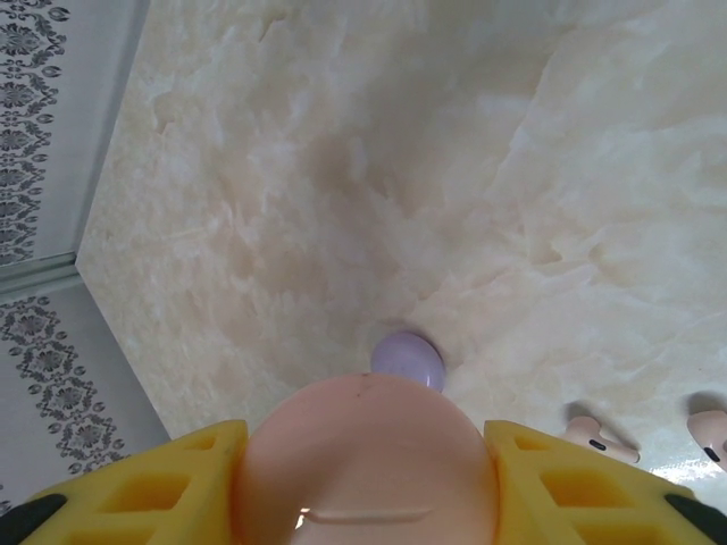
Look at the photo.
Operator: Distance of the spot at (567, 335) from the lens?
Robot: 22.0 centimetres.
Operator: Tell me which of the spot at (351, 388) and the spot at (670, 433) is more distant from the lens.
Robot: The spot at (670, 433).
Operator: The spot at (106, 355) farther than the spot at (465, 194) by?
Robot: 43.4 centimetres.
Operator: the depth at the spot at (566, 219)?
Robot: 20.4 centimetres.
